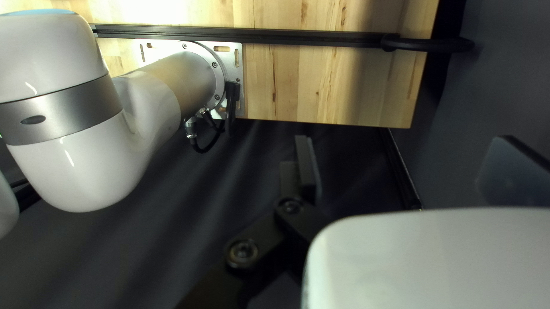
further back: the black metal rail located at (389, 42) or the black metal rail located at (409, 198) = black metal rail located at (409, 198)
